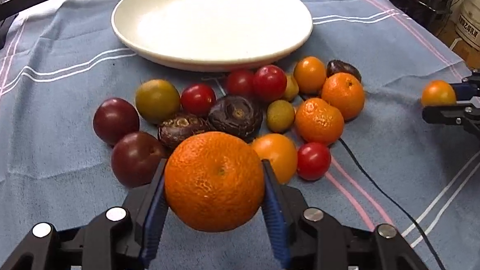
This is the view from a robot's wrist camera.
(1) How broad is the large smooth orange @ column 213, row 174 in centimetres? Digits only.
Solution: 4.0
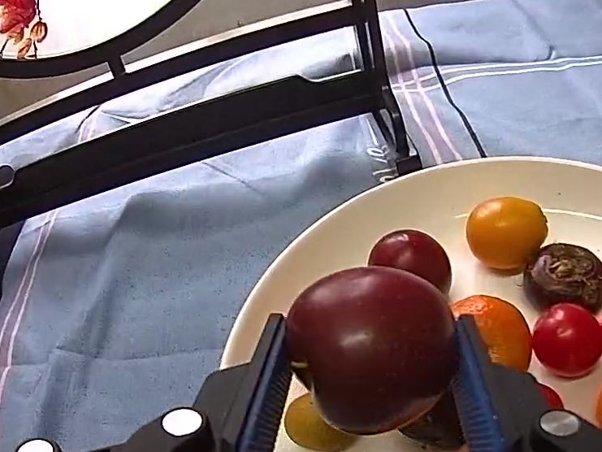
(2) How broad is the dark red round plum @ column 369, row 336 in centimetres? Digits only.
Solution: 3.5
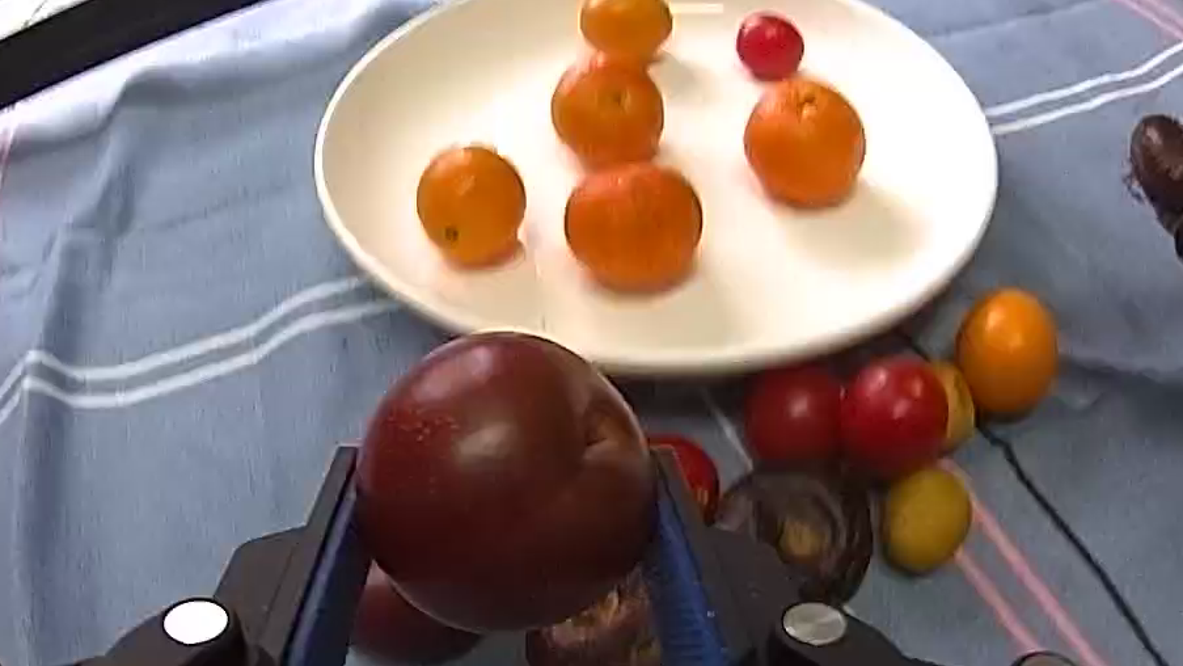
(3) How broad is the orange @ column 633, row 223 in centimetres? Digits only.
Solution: 4.4
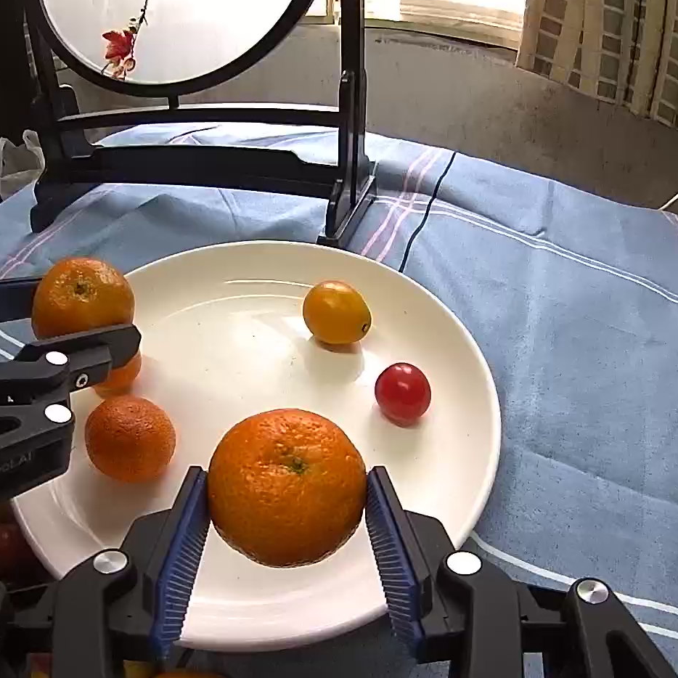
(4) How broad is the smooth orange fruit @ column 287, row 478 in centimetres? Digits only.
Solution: 4.1
